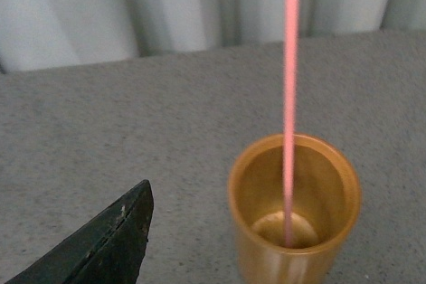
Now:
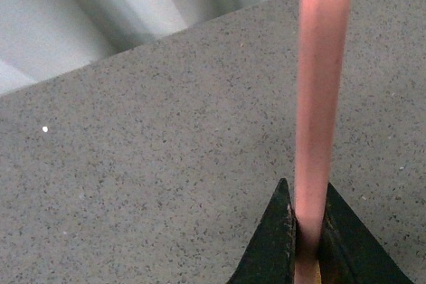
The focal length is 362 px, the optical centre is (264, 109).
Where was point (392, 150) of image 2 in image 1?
[340, 147]
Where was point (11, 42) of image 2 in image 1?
[81, 27]
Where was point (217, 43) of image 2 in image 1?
[226, 63]
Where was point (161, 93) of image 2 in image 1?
[180, 87]
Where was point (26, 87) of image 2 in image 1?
[71, 65]
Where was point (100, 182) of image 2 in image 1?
[124, 138]
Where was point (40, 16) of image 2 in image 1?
[107, 14]
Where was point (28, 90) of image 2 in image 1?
[72, 68]
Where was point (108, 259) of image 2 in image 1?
[123, 189]
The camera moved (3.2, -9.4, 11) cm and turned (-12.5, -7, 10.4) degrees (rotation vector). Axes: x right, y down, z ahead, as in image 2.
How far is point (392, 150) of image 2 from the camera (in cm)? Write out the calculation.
Same point in image 1: (340, 147)
Lens distortion: small
Without the rotation = (340, 147) rotated by (12.5, 7, -10.4) degrees = (387, 49)
Disparity in y = 49 - 150 = -101 px
Pixels from centre = 49 - 109 = -60 px
Depth = (focal length * move down - pixels from centre * move ahead) / disparity = (362 * (-9.4) - (-60) * 11) / (-101) = (-3402.8 - (-660)) / (-101) = -2742.8 / (-101) = 27.2 cm
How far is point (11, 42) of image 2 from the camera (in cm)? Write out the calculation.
Same point in image 1: (81, 27)
Lens distortion: small
Without the rotation = (81, 27) rotated by (12.5, 7, -10.4) degrees = (105, -22)
Disparity in x = 105 - 11 = 94 px
Pixels from centre = 105 - 264 = -159 px
Depth = (focal length * move right - pixels from centre * move ahead) / disparity = (362 * 3.2 - (-159) * 11) / 94 = (1158.4 - (-1749)) / 94 = 2907.4 / 94 = 30.9 cm
